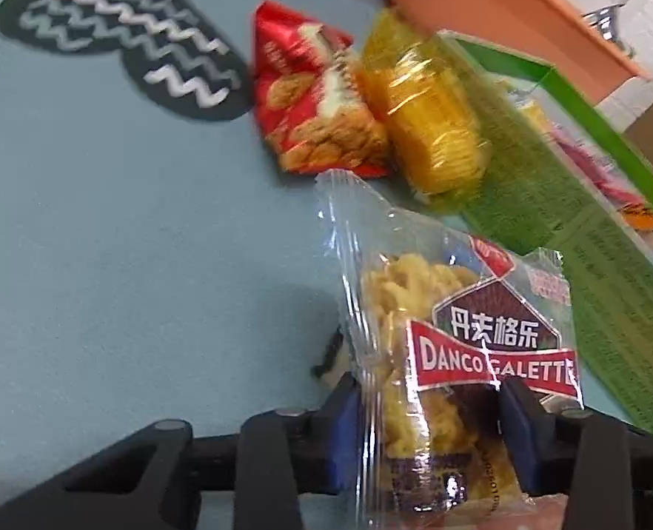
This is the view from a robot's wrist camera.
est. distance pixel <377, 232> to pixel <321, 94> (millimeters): 115
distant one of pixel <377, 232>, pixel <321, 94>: pixel <321, 94>
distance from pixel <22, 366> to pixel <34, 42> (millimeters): 160
